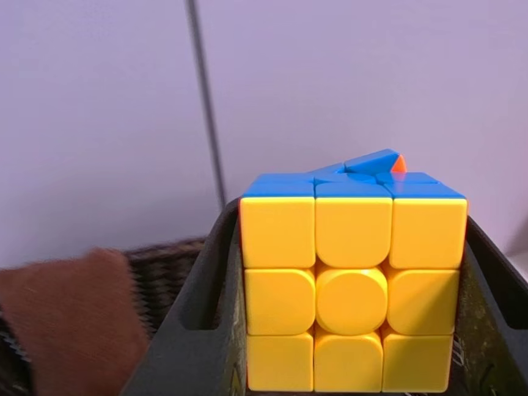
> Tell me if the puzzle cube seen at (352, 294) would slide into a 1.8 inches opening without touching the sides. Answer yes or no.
yes
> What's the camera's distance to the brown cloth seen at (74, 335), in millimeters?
211 millimeters
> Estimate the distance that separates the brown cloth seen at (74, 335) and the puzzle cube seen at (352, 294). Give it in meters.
0.175 meters
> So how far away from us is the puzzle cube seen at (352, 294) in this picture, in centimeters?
11.3 centimeters
